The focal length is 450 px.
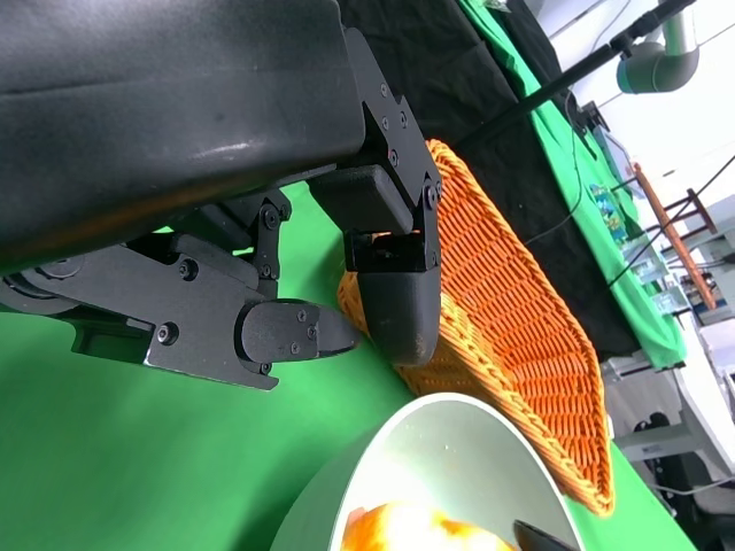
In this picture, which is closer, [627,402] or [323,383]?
[323,383]

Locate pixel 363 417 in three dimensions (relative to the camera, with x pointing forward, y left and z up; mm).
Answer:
(309, 8, -97)

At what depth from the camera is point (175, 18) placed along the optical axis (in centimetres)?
6.6

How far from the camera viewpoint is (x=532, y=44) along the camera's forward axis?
1021mm

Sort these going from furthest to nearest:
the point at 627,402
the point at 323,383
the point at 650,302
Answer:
the point at 627,402
the point at 650,302
the point at 323,383

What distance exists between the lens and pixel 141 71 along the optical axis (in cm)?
6.2

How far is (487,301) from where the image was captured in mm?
456

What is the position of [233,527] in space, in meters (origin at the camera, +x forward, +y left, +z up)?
(0.215, 0.068, -0.121)

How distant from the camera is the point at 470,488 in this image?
0.917 ft

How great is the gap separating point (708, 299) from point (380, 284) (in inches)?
45.38

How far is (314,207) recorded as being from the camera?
14.28 inches

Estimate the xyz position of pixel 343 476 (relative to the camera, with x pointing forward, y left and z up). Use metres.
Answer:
(0.177, 0.012, -0.079)

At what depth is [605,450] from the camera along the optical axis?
381mm

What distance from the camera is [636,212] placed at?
126.9 cm

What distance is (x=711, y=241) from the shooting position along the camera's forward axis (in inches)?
53.90

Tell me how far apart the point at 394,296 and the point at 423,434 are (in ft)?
0.467

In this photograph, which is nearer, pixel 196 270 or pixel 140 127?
pixel 140 127

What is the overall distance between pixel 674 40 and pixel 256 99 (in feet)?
4.808

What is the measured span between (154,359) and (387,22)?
778 mm

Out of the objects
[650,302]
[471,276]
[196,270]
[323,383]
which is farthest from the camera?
[650,302]

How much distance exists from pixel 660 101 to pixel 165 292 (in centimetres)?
200.7

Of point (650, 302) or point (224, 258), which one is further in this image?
point (650, 302)

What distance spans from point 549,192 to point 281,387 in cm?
71.6
